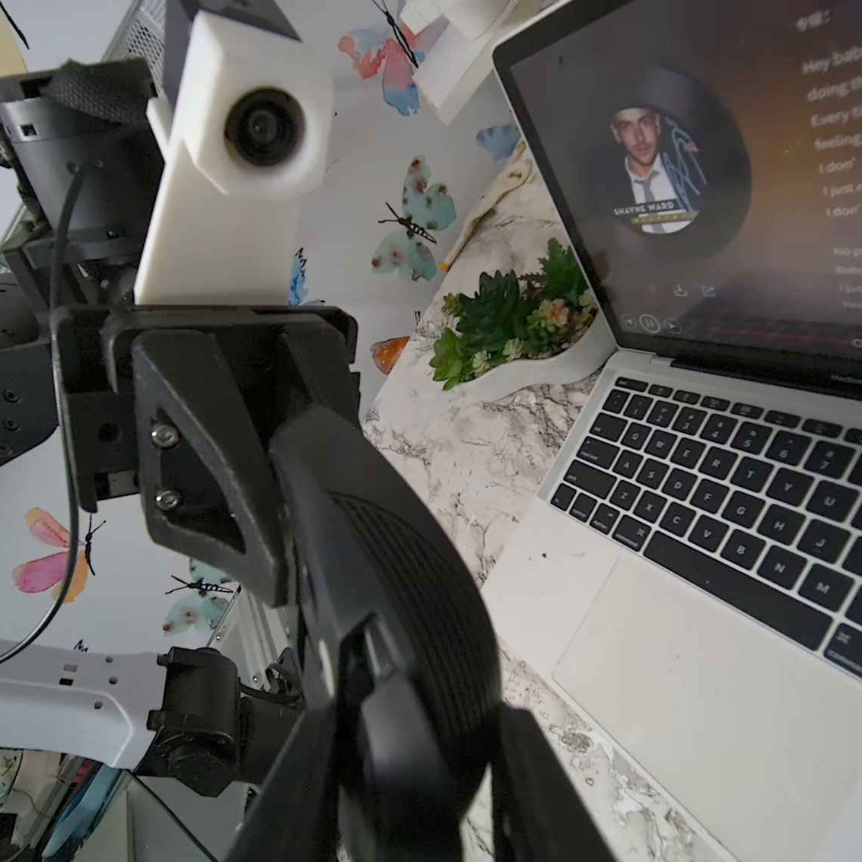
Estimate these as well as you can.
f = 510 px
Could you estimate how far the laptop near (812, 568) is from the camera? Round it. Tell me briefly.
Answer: In this image, the depth of the laptop near (812, 568) is roughly 24cm.
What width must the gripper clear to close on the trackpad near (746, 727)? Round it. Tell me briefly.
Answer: The physical width of the trackpad near (746, 727) comes out to 9cm.
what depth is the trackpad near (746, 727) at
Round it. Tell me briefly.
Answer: From the viewpoint of this photo, the trackpad near (746, 727) is 24cm away.
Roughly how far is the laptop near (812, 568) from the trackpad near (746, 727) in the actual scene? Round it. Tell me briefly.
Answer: The estimated distance from the trackpad near (746, 727) to the laptop near (812, 568) is 8cm.
